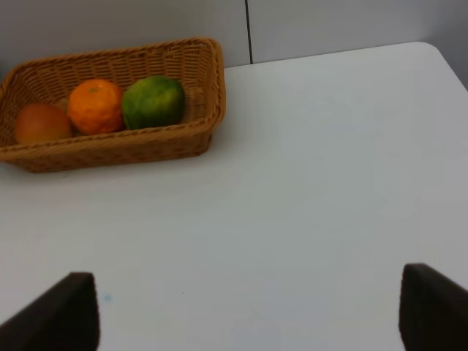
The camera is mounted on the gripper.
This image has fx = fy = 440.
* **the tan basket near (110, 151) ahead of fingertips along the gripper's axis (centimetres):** 38.4
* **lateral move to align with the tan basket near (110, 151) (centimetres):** 14.4 to the left
